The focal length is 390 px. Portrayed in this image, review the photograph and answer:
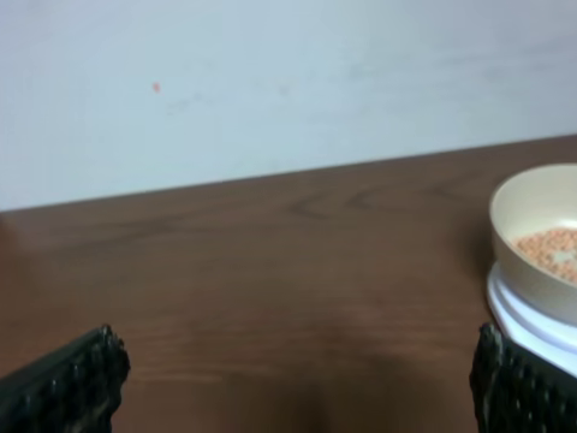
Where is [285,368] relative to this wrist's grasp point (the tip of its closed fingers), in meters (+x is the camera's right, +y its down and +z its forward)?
(-0.005, 0.107, 0.266)

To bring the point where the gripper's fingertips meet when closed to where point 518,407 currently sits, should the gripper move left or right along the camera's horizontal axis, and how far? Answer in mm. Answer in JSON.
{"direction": "right", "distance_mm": 46}

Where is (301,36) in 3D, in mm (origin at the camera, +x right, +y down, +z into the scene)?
(17, -235, 509)

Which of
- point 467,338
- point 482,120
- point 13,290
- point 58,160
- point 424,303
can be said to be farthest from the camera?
point 58,160

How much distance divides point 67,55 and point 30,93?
0.280 feet

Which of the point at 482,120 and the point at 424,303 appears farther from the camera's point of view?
the point at 482,120

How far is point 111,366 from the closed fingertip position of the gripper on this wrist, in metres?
0.04

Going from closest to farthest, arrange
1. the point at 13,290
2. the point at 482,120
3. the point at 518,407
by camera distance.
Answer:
the point at 518,407 → the point at 13,290 → the point at 482,120

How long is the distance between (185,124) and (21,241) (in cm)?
30.7

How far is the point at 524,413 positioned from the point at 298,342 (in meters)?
0.31

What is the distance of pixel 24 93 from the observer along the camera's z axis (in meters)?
0.56

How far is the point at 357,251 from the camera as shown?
46.5cm

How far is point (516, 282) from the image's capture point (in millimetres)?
313

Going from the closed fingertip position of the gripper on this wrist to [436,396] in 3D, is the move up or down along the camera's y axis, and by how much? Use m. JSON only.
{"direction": "down", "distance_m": 0.115}

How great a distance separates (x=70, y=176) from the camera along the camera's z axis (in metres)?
0.64

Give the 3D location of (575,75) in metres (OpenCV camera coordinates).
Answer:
(0.409, -0.201, 0.537)

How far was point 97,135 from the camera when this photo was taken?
59.4cm

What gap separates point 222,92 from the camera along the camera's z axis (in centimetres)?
55.4

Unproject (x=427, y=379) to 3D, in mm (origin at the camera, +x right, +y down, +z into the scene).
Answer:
(120, 140, 330)

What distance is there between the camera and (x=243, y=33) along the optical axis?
50.7cm

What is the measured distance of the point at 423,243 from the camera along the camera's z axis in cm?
45.8

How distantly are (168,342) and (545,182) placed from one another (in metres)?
0.41

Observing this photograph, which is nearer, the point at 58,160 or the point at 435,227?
the point at 435,227

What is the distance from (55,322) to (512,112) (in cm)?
67.4

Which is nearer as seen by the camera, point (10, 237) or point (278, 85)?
point (278, 85)

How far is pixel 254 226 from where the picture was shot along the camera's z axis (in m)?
0.54

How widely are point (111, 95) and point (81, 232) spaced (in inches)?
8.12
